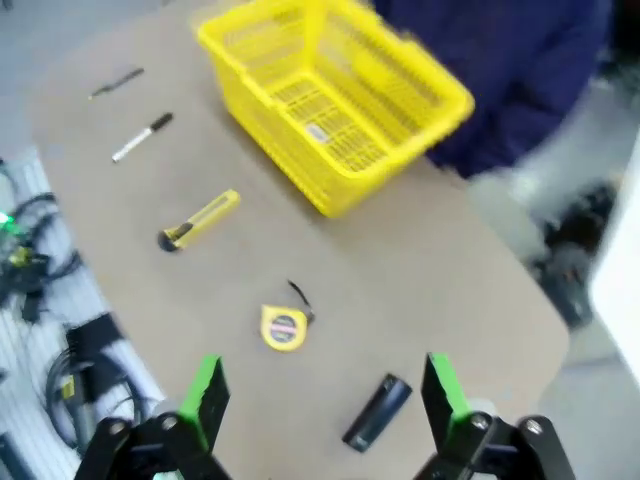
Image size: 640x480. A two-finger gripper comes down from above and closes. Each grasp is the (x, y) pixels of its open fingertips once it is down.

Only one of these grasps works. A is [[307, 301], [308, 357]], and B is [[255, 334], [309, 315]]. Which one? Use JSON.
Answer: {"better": "B", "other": "slips"}

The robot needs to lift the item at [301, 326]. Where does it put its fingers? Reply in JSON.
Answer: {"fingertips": [[255, 328], [311, 329]]}

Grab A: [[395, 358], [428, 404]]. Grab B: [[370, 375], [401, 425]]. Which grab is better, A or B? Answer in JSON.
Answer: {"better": "B", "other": "slips"}

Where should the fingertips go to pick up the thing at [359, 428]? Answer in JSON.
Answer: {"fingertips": [[358, 399], [392, 426]]}

